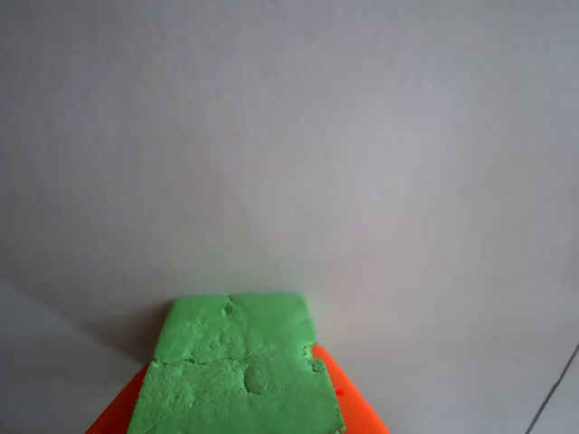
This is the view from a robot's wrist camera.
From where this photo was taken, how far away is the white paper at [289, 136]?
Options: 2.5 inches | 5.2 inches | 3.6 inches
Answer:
2.5 inches
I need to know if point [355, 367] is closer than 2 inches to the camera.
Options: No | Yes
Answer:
No
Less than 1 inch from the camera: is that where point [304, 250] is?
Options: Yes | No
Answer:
No
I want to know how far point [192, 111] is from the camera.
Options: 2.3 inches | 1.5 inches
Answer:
2.3 inches
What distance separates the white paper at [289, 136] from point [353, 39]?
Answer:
0.8 inches
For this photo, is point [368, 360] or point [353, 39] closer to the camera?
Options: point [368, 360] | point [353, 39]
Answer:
point [353, 39]
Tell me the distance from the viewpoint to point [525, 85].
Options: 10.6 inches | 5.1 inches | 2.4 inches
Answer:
2.4 inches
